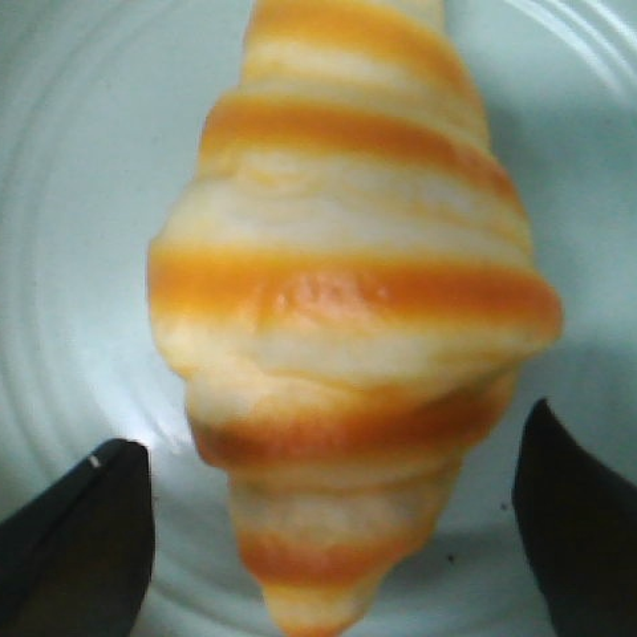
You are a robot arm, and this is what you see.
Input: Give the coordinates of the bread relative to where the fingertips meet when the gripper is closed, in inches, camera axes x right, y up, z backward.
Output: (0.1, 1.2, 0.6)
